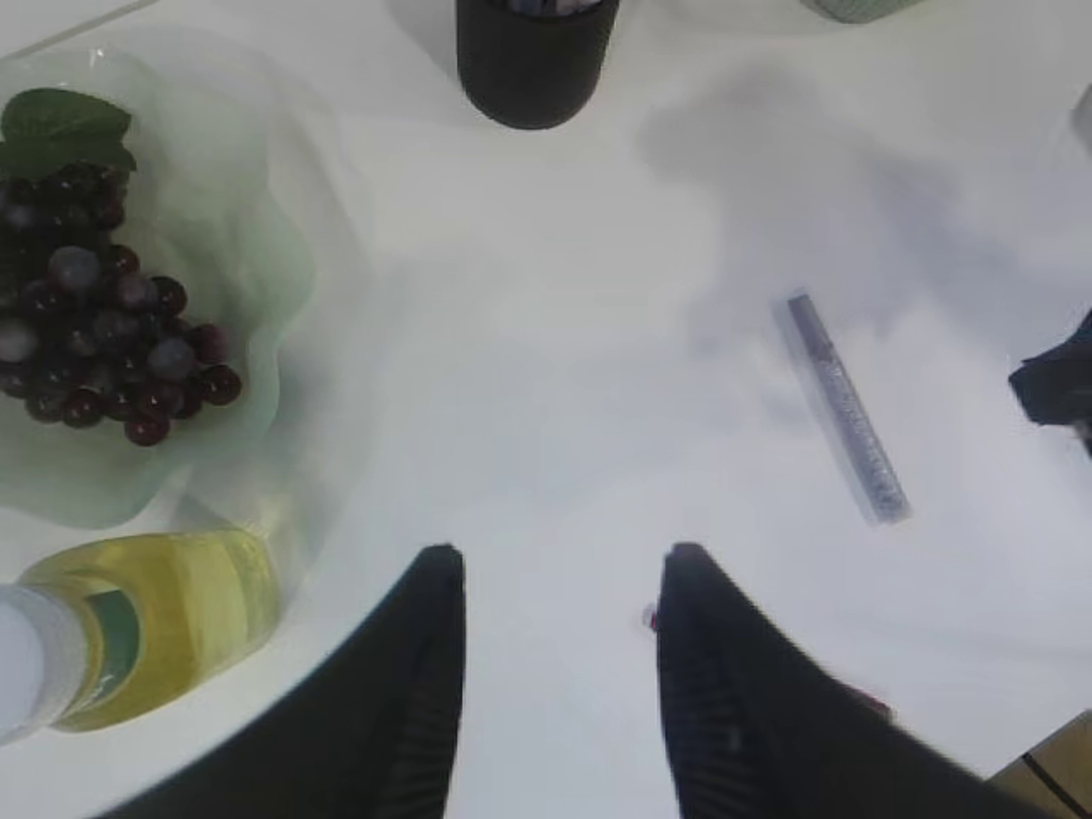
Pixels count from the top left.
Counting pixel rows from the top of the image, which of the grape at x=173, y=359 or the bottle at x=115, y=627 has the higher row index? -> the bottle
In a per-half count of items, which half's total, right or left, does the grape at x=173, y=359 add to? -> left
In top-left-origin pixel coordinates, would checking whether the y of the bottle at x=115, y=627 is below the y of the grape at x=173, y=359 numerically return true? -> no
